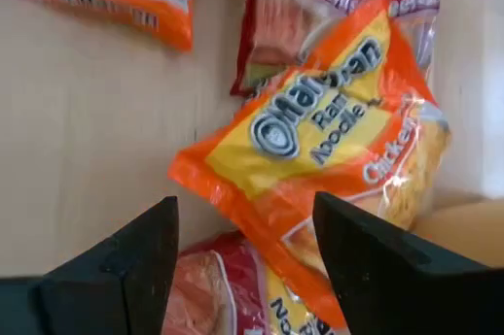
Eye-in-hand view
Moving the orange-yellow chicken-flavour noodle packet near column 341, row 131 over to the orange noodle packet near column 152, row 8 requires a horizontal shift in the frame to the left.
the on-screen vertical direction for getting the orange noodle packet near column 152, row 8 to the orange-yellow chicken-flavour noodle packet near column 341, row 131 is down
